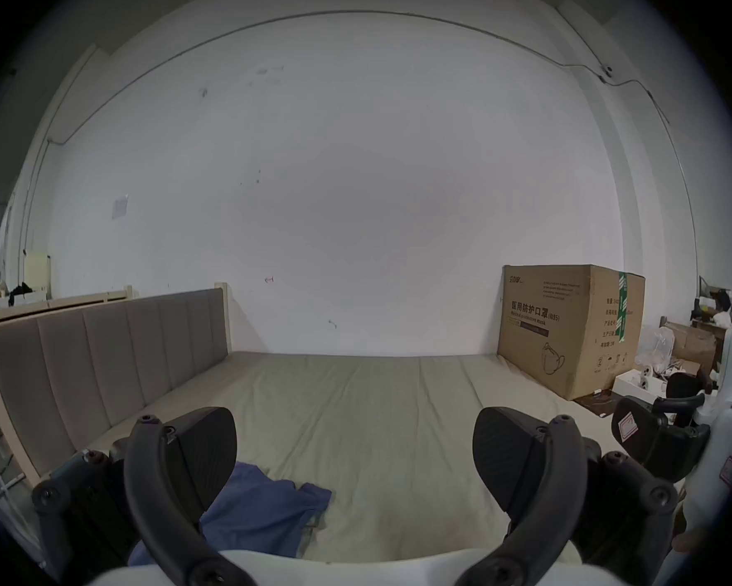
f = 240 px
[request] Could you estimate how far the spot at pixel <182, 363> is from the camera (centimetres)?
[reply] 71.1 centimetres
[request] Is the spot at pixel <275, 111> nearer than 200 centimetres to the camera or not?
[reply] yes
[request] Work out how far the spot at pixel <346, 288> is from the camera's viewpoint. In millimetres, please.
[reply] 1152 millimetres
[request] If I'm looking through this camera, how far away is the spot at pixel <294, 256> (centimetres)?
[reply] 113.2 centimetres
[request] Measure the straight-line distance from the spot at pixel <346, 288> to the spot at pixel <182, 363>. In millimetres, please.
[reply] 818 millimetres
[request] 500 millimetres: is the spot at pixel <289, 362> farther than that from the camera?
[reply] yes
